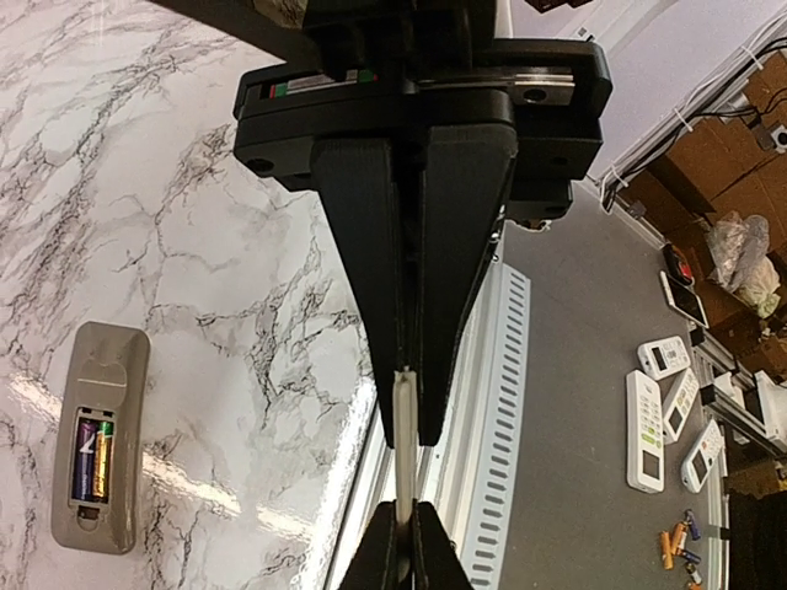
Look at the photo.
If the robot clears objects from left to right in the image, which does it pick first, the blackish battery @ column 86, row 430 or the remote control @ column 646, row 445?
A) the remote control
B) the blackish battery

B)

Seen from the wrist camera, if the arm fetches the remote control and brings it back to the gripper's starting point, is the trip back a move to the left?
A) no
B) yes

B)

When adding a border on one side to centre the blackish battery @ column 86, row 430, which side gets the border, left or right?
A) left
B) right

A)

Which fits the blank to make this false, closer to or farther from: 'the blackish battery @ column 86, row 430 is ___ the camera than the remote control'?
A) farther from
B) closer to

A)

